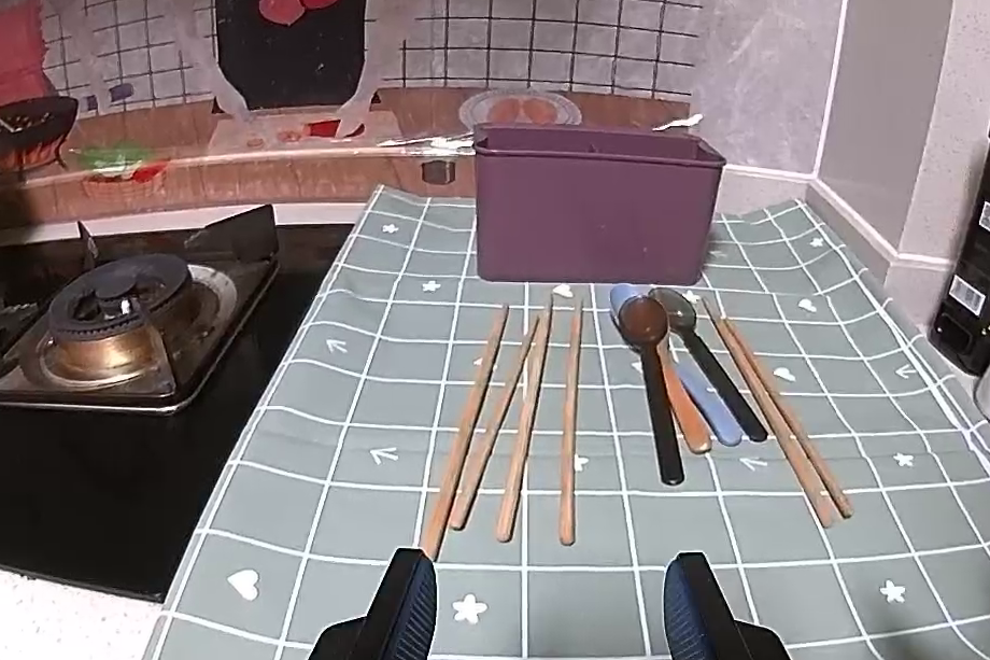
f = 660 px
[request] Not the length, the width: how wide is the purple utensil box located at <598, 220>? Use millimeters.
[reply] Roughly 183 mm
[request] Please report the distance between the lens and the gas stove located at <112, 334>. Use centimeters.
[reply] Roughly 37.1 cm
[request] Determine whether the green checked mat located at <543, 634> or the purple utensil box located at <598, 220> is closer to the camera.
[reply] The green checked mat
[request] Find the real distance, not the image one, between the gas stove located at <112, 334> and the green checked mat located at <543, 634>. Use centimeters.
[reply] Roughly 33.8 cm
